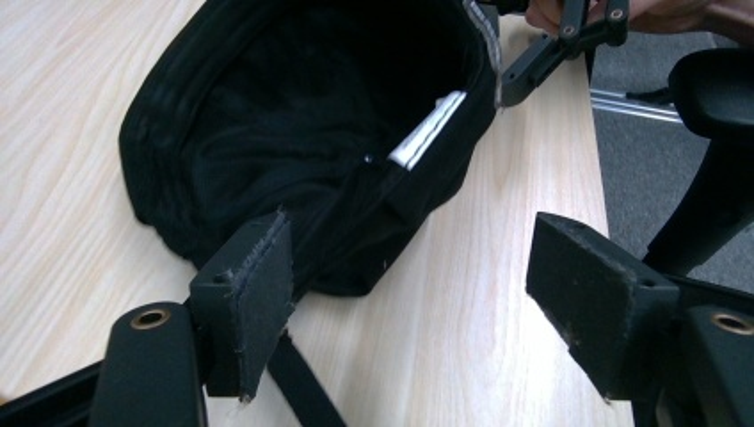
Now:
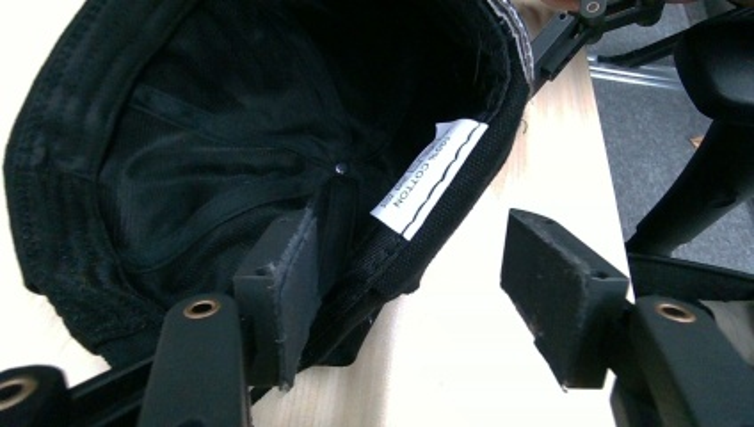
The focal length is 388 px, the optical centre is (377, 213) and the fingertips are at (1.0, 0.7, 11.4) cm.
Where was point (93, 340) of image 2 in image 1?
[182, 250]
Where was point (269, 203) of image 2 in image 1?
[310, 180]
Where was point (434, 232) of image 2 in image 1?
[429, 165]
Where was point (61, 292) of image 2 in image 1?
[159, 222]
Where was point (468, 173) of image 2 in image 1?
[454, 124]
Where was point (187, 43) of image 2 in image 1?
[256, 55]
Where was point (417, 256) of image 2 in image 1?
[418, 184]
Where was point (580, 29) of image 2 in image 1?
[560, 48]
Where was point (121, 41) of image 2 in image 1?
[209, 51]
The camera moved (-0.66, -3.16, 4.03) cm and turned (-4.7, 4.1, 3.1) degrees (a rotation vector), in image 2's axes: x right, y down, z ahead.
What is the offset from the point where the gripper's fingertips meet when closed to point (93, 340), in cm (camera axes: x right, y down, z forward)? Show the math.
In image 1: (182, 250)
Lens distortion: small
Corrected for the turn = (182, 250) rotated by (4.7, -4.1, -3.1) degrees = (149, 230)
Disparity in y = 230 − 340 = -110 px
Pixels from centre = 230 − 213 = 17 px
Depth = (focal length × move down − pixels from centre × move ahead) / disparity = (388 × (-3.16) − 17 × 4.03) / (-110) = (-1226.08 − 68.51) / (-110) = -1294.59 / (-110) = 11.8 cm
Right of the camera ≈ -8.8 cm
Down from the camera ≈ 3.9 cm
From the fingertips = (right, down, depth) − fingertips = (-8.8, 3.9, 11.8) − (1.0, 0.7, 11.4) = (-9.8, 3.2, 0.4) cm
Between the fingers? no
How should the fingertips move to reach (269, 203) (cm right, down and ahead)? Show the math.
In image 1: (310, 180)
Lens distortion: small
Corrected for the turn = (310, 180) rotated by (4.7, -4.1, -3.1) degrees = (278, 151)
Disparity in y = 151 − 203 = -52 px
Pixels from centre = 151 − 213 = -62 px
Depth = (focal length × move down − pixels from centre × move ahead) / disparity = (388 × (-3.16) − (-62) × 4.03) / (-52) = (-1226.08 − (-249.86)) / (-52) = -976.22 / (-52) = 18.8 cm
Right of the camera = (x − centre x) × depth / focal length = (269 − 377) × 18.8 / 388 = -5.2 cm
Down from the camera = (y − centre y) × depth / focal length = (203 − 213) × 18.8 / 388 = -0.5 cm
From the fingertips = (right, down, depth) − fingertips = (-5.2, -0.5, 18.8) − (1.0, 0.7, 11.4) = (-6.2, -1.2, 7.4) cm
Between the fingers? no
